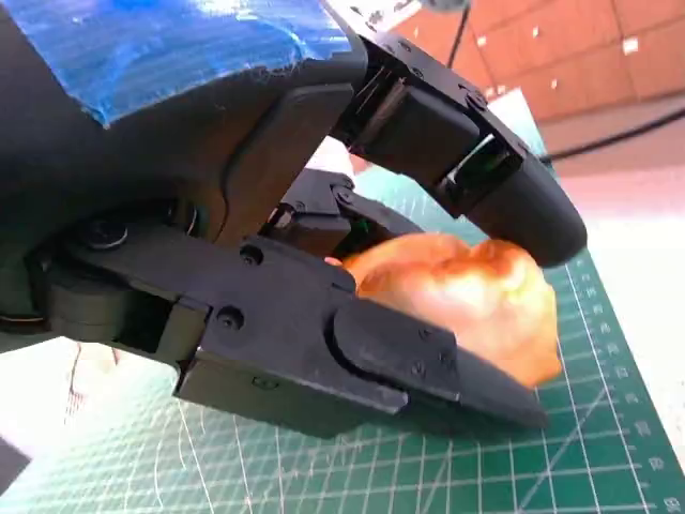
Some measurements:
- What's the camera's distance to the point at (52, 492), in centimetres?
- About 27.4 cm
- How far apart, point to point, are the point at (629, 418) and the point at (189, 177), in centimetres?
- About 12.4 cm
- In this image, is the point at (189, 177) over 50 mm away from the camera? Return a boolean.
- True
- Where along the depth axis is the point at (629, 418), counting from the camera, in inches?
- About 4.4 in
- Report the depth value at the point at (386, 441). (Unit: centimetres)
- About 15.0 cm
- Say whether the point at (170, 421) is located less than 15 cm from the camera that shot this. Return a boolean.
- False
